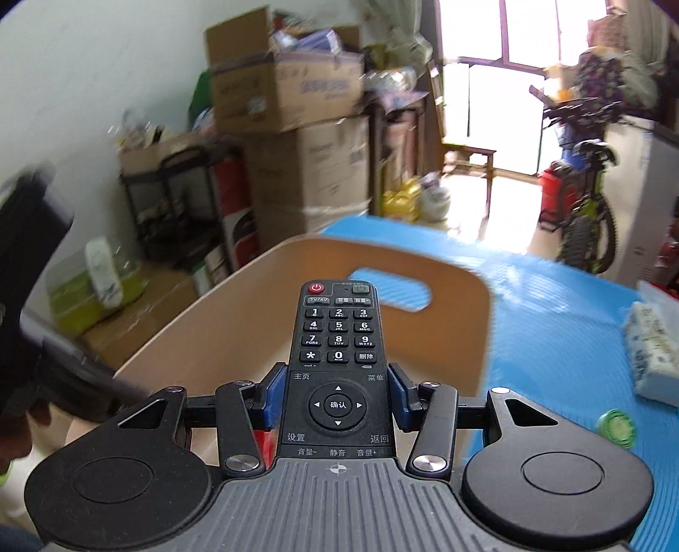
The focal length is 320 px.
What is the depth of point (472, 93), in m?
2.28
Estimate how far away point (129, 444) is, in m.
0.06
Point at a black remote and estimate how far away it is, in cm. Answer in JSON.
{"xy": [335, 407], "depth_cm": 10.0}
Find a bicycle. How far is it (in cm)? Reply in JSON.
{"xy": [583, 223], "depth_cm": 54.0}
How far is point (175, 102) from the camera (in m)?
1.02
